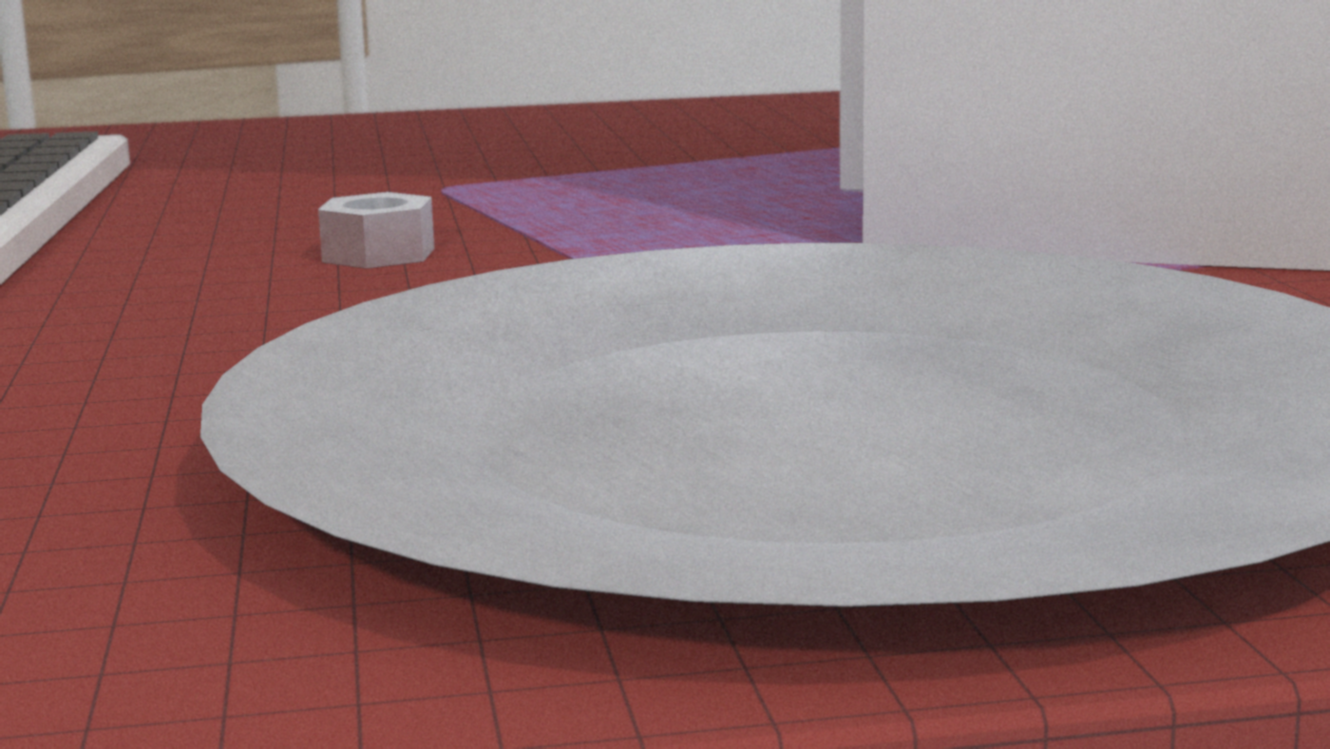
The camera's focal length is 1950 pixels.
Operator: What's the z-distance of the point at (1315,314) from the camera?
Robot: 18.0 inches.
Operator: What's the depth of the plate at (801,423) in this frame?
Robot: 16.5 inches.
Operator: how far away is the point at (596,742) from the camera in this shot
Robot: 11.3 inches.
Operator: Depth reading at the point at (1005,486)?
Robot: 14.9 inches.
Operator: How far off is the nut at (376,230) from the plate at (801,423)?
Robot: 8.7 inches.
